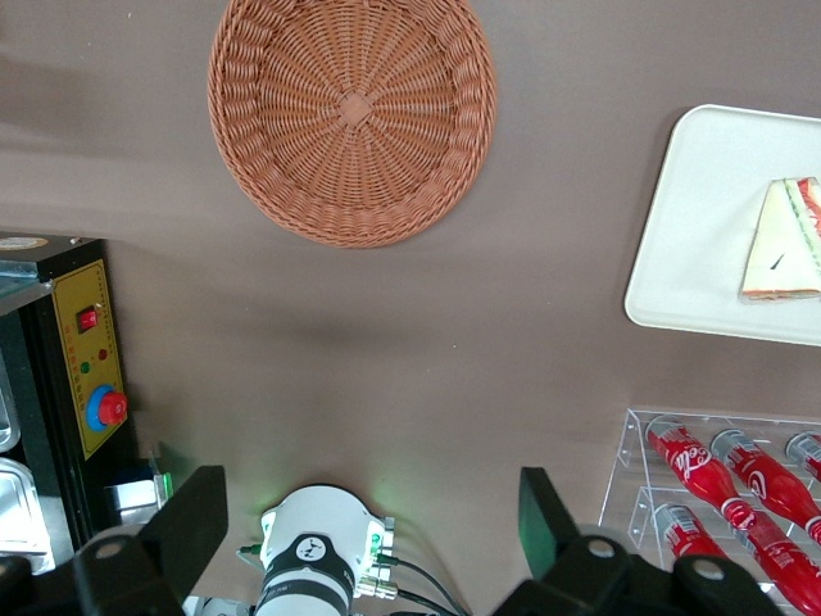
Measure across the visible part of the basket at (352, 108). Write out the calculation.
Real size ≈ 29.2 cm
Edges: (212, 123), (493, 123)
Size in the image = 493 - 212 = 281 px
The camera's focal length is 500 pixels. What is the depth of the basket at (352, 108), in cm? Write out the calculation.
Distance = focal length · real size / size in the image = 500 · 29.2 / 281 = 52.0 cm
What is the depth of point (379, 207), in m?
0.581
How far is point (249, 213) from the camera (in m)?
0.601
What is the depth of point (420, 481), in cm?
74.2
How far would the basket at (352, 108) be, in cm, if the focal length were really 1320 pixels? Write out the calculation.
Distance = focal length · real size / size in the image = 1320 · 29.2 / 281 = 137.2 cm
